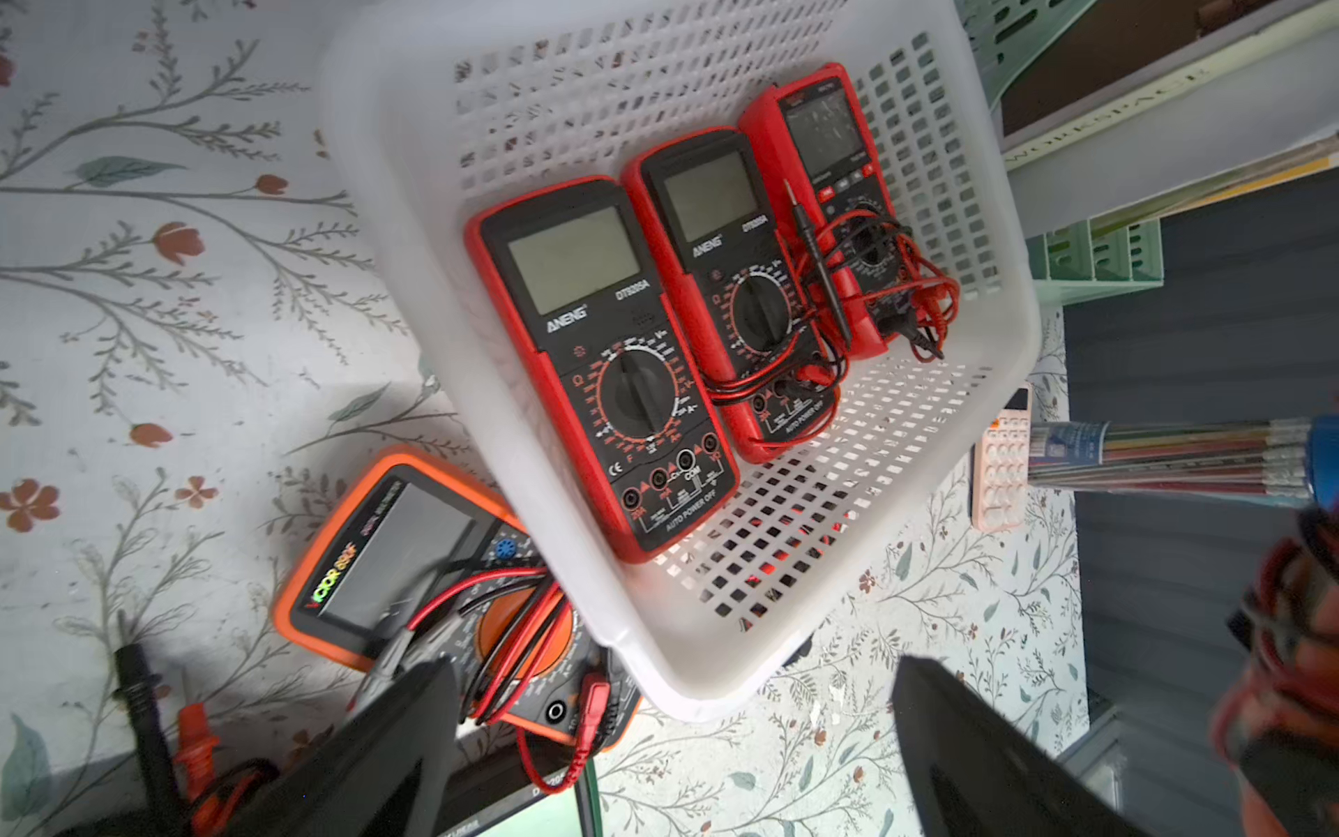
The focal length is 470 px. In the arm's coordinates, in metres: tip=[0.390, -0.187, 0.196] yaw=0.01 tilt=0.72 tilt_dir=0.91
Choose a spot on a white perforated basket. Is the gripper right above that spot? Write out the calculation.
White perforated basket: at (481, 100)
Where the gripper would land: (562, 590)
Offset right in the picture ≈ -0.028 m
Offset up in the picture ≈ 0.167 m
Picture right, in the arm's axes = (cos(yaw), sin(yaw)) = (cos(0.01), sin(0.01)) = (1.000, 0.010)
Picture up, in the arm's axes = (-sin(yaw), cos(yaw)) = (-0.010, 1.000)
Move = offset right × picture right + offset up × picture up = -0.028 × (1.000, 0.010) + 0.167 × (-0.010, 1.000) = (-0.030, 0.167) m
Goal = tip + move = (0.390, -0.187) + (-0.030, 0.167) = (0.360, -0.020) m
Length of the move = √((-0.030)² + 0.167²) = 0.170 m
Lined up (within 0.02 m)? 0.170 ≥ 0.02, so no
